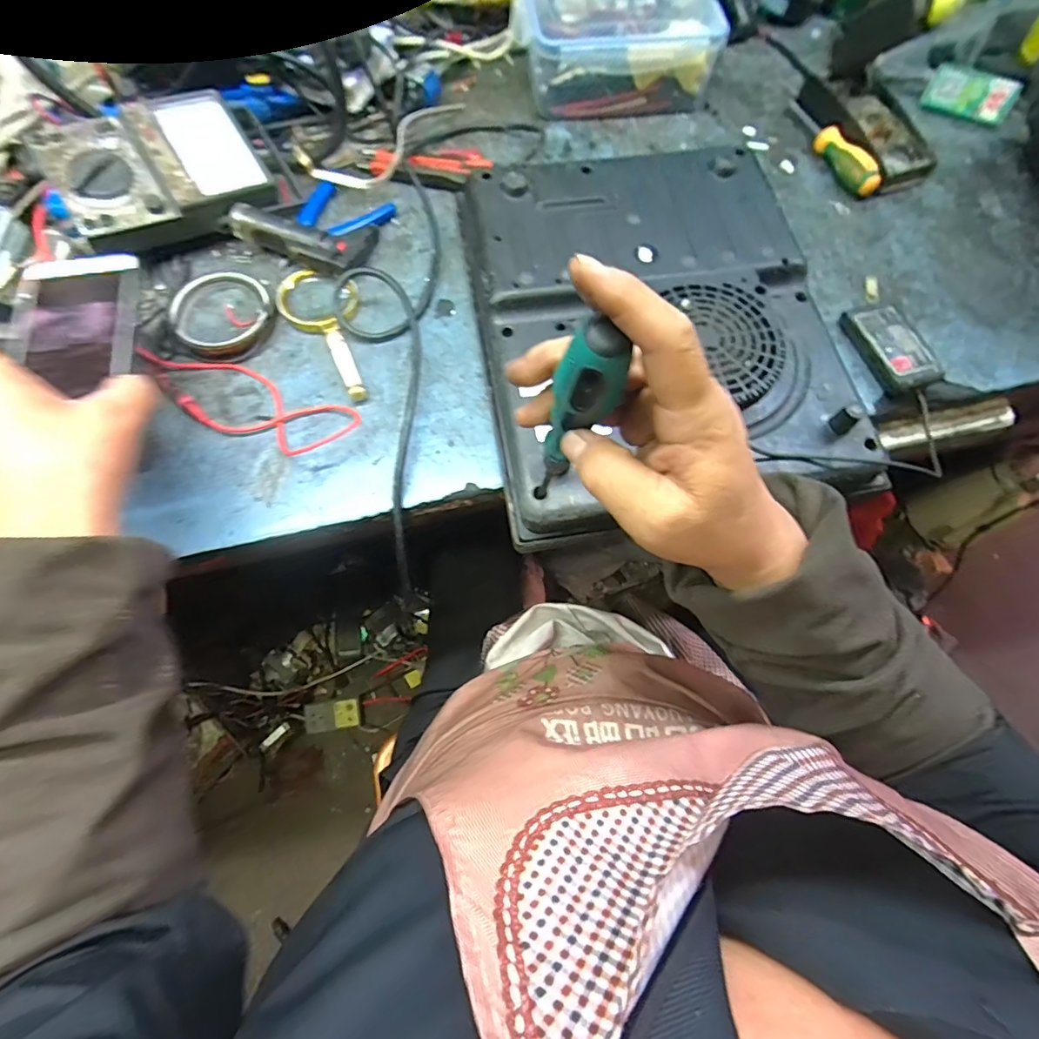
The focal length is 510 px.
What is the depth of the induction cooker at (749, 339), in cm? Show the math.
Edge pixels: (549, 162), (611, 527)
Physical span across the line of sight ≈ 31.0 cm
Span in the image = √((611 − 549)² + (527 − 162)²) = 370 px
Distance = focal length × physical span ÷ span in the image = 510 × 31.0 ÷ 370 = 42.7 cm
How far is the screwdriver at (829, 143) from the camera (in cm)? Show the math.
Edge pixels: (793, 99), (875, 193)
Physical span across the line of sight ≈ 13.7 cm
Span in the image = √((875 − 793)² + (193 − 99)²) = 125 px
Distance = focal length × physical span ÷ span in the image = 510 × 13.7 ÷ 125 = 55.9 cm
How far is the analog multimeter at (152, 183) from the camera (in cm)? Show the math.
Edge pixels: (63, 202), (253, 147)
Physical span across the line of sight ≈ 18.1 cm
Span in the image = √((253 − 63)² + (202 − 147)²) = 198 px
Distance = focal length × physical span ÷ span in the image = 510 × 18.1 ÷ 198 = 46.6 cm
